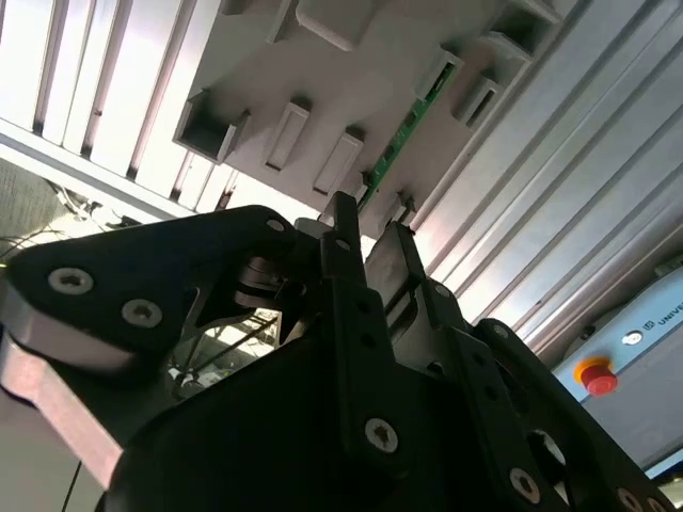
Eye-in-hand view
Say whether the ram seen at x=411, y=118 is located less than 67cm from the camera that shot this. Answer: Yes.
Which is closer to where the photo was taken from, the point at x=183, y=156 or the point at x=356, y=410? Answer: The point at x=356, y=410.
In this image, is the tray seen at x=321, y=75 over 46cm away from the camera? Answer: No.
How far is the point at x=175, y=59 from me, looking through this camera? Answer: 31.6cm.
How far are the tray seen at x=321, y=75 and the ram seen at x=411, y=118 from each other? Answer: 7.4cm.
